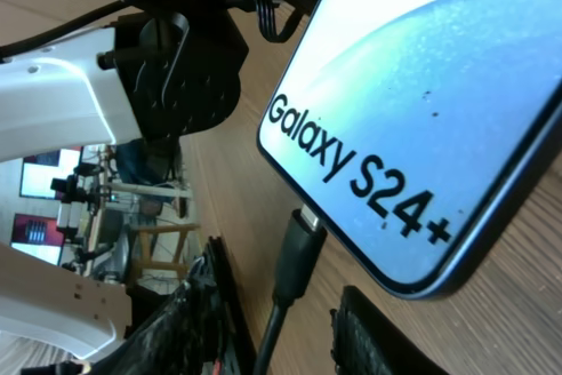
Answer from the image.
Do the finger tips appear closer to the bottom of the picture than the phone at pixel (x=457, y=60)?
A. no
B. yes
B
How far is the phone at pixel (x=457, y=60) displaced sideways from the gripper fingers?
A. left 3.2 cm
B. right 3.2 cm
B
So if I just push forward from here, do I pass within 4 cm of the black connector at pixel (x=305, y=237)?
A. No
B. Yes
B
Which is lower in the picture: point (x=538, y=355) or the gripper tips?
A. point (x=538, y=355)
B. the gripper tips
A
